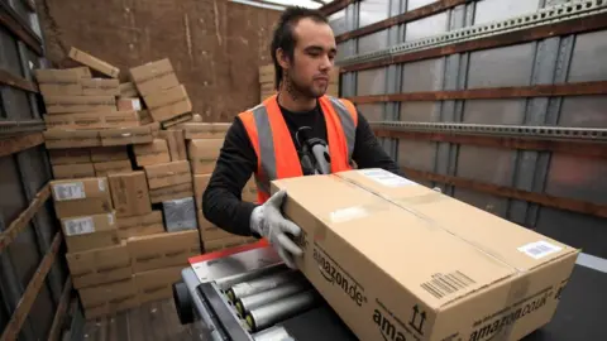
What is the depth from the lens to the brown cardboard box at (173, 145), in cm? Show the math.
Edge pixels: (173, 128), (173, 161)
Real size across the line of sight ≈ 31.7 cm
Size in pixels = 161 - 128 = 33 px
Focal length ≈ 280 px
Depth = focal length × real size / size in pixels = 280 × 31.7 / 33 = 269.0 cm
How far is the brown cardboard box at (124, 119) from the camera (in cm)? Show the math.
Edge pixels: (103, 118), (139, 117)
Real size across the line of sight ≈ 32.9 cm
Size in pixels = √((139 - 103)² + (118 - 117)²) = 36 px
Depth = focal length × real size / size in pixels = 280 × 32.9 / 36 = 255.9 cm
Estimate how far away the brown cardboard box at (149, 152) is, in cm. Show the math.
Edge pixels: (134, 156), (168, 148)
Real size across the line of sight ≈ 32.6 cm
Size in pixels = √((168 - 134)² + (156 - 148)²) = 35 px
Depth = focal length × real size / size in pixels = 280 × 32.6 / 35 = 260.8 cm
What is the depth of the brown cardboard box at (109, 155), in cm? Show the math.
Edge pixels: (90, 155), (127, 152)
Real size across the line of sight ≈ 33.5 cm
Size in pixels = √((127 - 90)² + (155 - 152)²) = 37 px
Depth = focal length × real size / size in pixels = 280 × 33.5 / 37 = 253.5 cm
